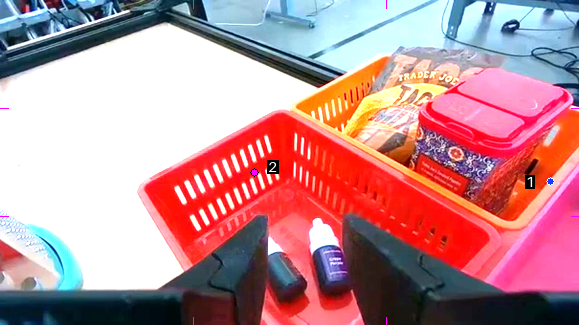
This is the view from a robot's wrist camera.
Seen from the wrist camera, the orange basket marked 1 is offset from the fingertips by 11.8 cm right.
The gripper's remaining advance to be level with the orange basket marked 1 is 3.6 cm.
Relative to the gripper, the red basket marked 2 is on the left.
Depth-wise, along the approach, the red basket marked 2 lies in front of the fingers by 11.3 cm.
